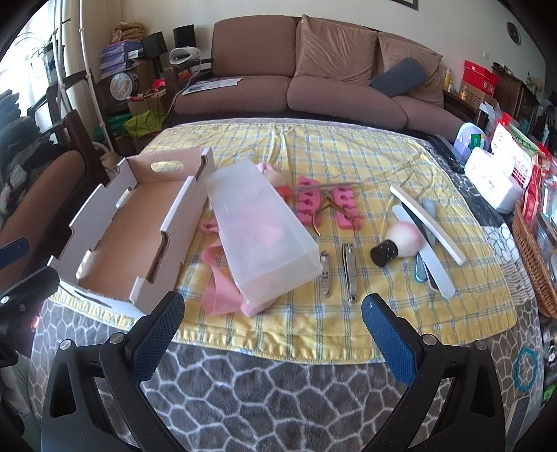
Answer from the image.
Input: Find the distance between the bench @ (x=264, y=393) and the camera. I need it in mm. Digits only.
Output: 147
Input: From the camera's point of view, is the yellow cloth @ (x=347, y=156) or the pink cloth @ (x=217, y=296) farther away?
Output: yellow cloth
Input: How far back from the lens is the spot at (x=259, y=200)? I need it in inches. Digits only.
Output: 8.4
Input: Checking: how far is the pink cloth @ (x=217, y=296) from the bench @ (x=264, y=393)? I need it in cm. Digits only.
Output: 10.0
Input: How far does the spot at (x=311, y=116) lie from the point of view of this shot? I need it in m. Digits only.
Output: 0.918
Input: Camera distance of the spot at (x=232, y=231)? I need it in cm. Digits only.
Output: 19.3
